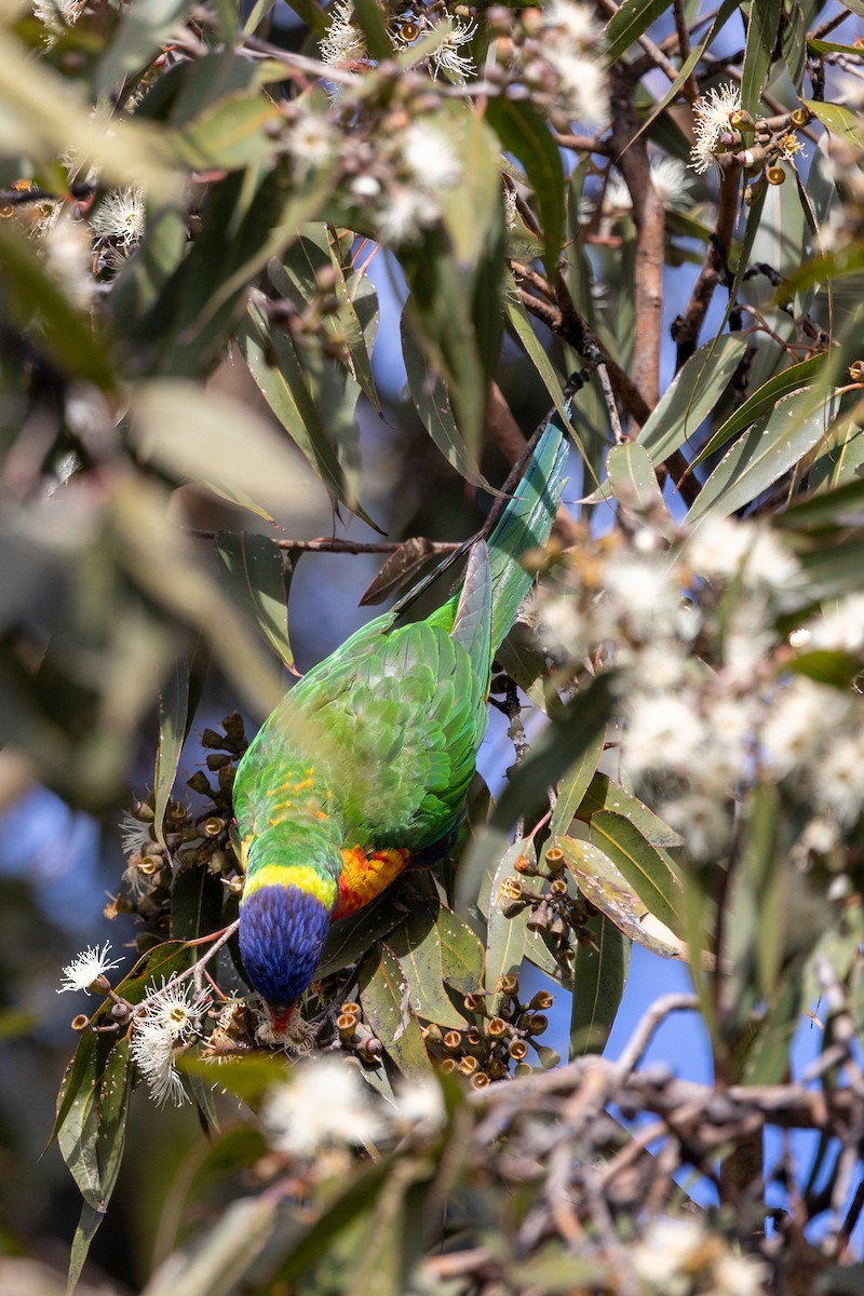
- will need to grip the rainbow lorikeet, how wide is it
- Approximately 9.5cm.
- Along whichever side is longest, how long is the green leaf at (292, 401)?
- Approximately 10.2cm.
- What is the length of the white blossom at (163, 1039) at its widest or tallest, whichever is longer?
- Approximately 4.9cm.
